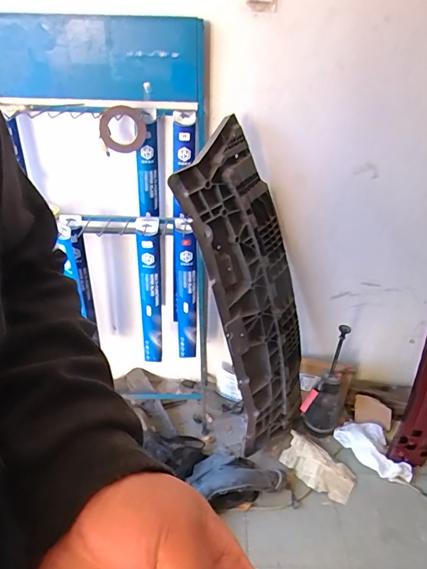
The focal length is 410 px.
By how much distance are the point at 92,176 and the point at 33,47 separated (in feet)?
1.17

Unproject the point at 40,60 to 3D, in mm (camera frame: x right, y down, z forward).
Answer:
(-466, -606, 1119)

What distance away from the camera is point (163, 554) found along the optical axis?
20.9cm

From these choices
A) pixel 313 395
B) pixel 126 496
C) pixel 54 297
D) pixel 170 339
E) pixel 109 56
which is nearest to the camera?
pixel 126 496

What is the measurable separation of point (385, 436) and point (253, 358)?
0.62 meters

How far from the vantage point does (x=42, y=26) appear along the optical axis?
104.8 cm

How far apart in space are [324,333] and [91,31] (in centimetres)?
120.3

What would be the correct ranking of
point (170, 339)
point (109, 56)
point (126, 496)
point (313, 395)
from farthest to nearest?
point (170, 339)
point (313, 395)
point (109, 56)
point (126, 496)

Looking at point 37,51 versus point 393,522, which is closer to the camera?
point 37,51

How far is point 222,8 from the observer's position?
41.28 inches

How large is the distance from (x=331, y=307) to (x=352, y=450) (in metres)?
0.52

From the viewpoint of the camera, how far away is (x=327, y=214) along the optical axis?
1.33 metres

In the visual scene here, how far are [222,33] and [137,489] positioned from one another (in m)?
1.14

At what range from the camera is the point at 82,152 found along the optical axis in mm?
1188

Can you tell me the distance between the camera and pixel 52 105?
3.808ft

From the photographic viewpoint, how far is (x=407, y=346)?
64.93 inches

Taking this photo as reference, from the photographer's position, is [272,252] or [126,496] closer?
[126,496]

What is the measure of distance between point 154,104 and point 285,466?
1.27 meters

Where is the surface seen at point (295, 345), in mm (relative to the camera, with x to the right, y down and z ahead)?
(298, 224, 1515)

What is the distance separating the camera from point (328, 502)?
1388 millimetres

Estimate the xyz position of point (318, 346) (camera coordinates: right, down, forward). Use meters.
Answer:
(0.400, 0.235, 1.575)

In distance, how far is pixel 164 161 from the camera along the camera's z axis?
1.18m
